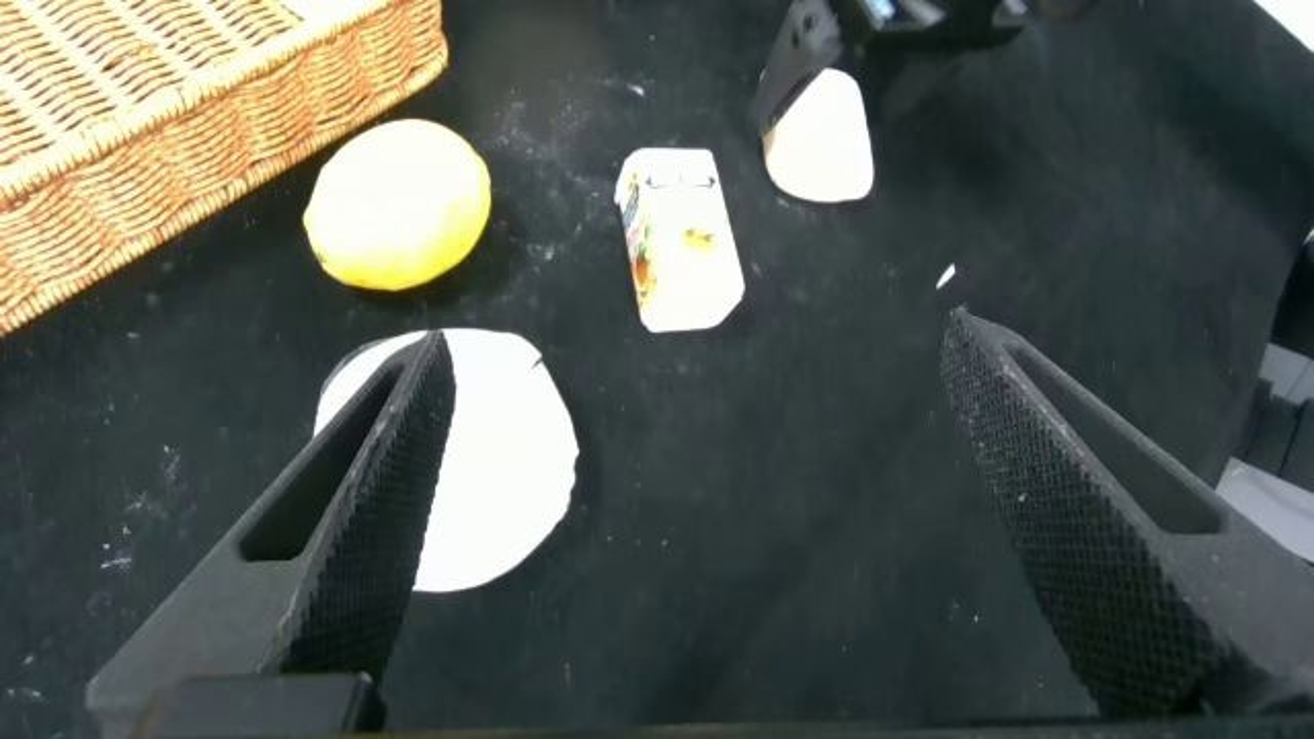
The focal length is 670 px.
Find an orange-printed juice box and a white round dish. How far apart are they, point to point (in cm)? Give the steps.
Orange-printed juice box: at (678, 235), depth ≈ 30.5 cm
White round dish: at (504, 462), depth ≈ 26.4 cm
Offset across the image ≈ 12.2 cm
Depth offset = 30.5 − 26.4 = 4.1 cm
Straight-line distance = √(offset across the image² + depth offset²) = √(12.2² + 4.1²) = 12.9 cm
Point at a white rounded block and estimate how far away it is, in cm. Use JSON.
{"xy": [818, 142], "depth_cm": 38.2}
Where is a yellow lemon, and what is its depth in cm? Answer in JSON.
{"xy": [397, 202], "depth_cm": 26.6}
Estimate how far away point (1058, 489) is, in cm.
8.9
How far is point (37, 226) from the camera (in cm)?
23.5
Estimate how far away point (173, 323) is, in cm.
27.5
